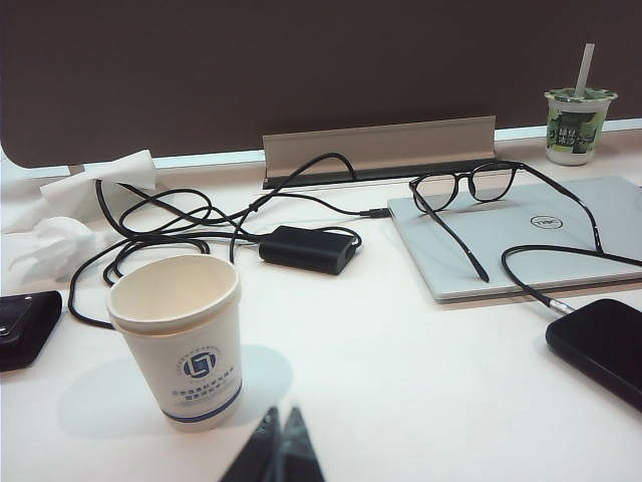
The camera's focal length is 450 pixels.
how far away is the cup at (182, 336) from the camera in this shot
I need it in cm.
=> Estimated at 24.8cm.
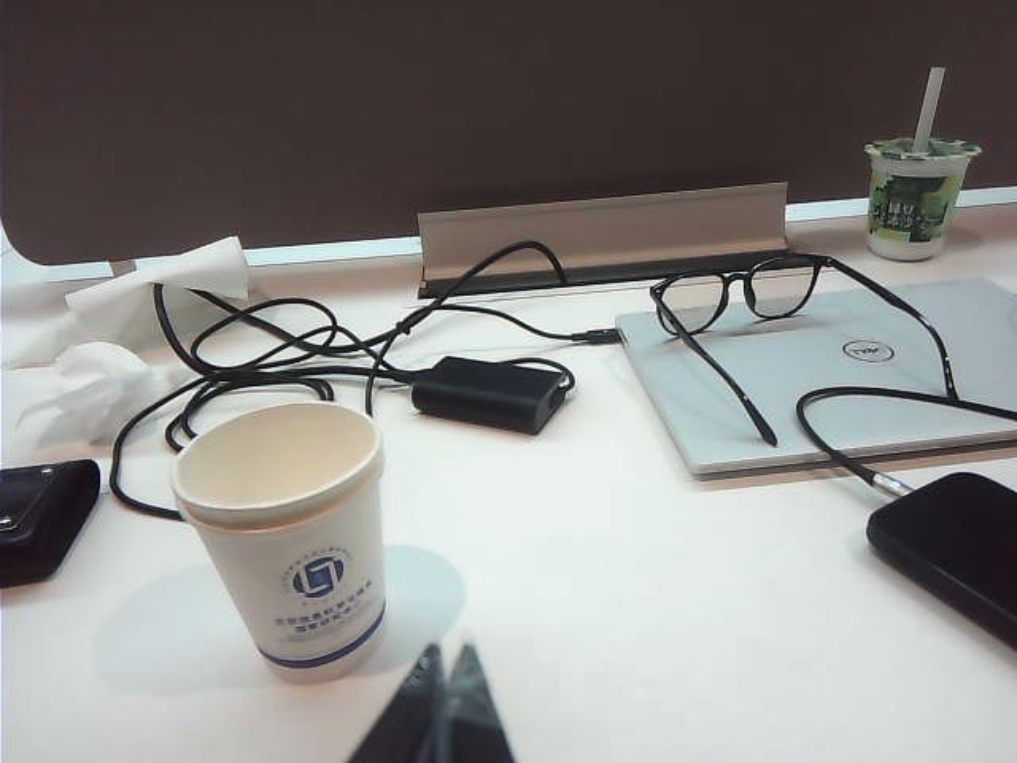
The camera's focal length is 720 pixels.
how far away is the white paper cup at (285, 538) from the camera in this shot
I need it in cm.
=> Estimated at 24.8cm.
